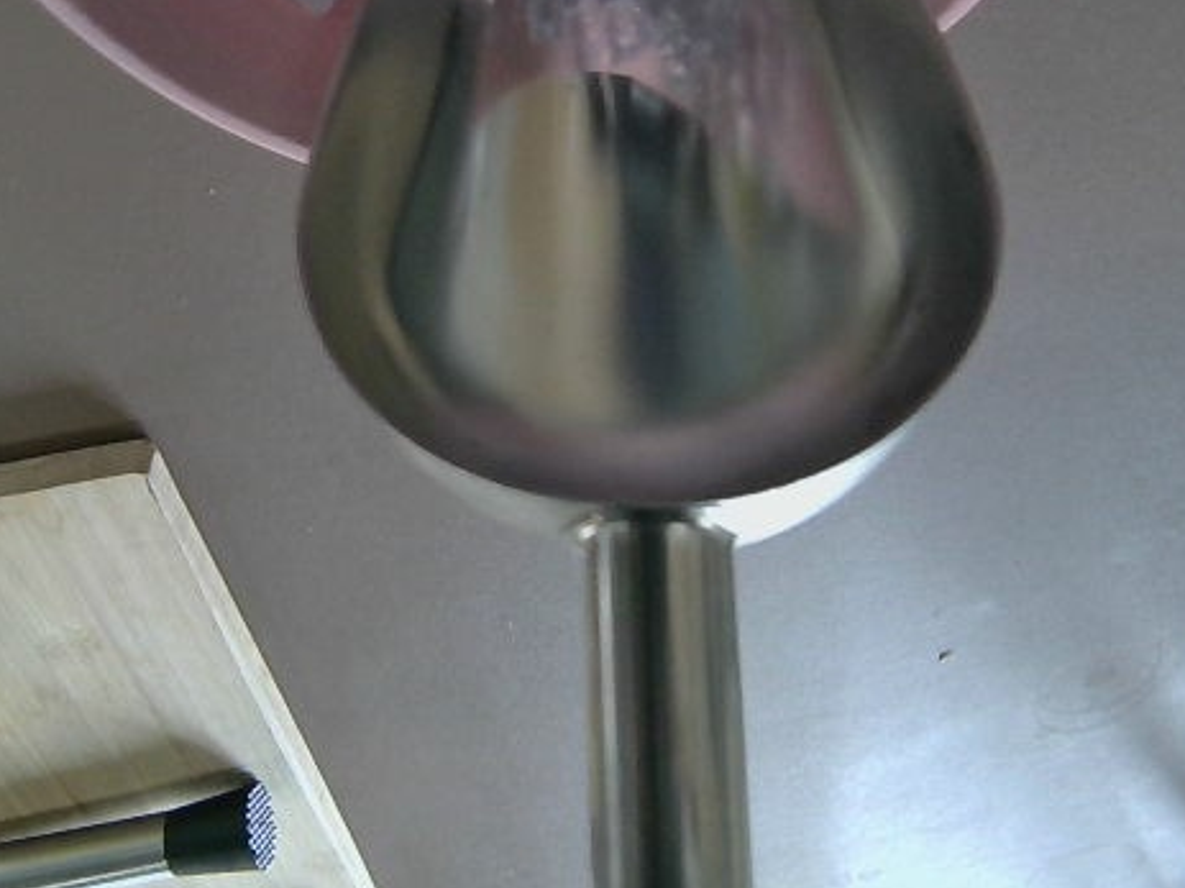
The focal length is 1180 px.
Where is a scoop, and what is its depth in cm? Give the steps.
Position in the image: (651, 213)
Edge pixels: (428, 462), (993, 214)
Size in the image = √((993 - 428)² + (462 - 214)²) = 617 px
Actual size ≈ 6.8 cm
Distance = focal length × actual size / size in the image = 1180 × 6.8 / 617 = 13.0 cm
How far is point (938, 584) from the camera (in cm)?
47.4
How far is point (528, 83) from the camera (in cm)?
13.3
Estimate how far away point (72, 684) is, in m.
0.412
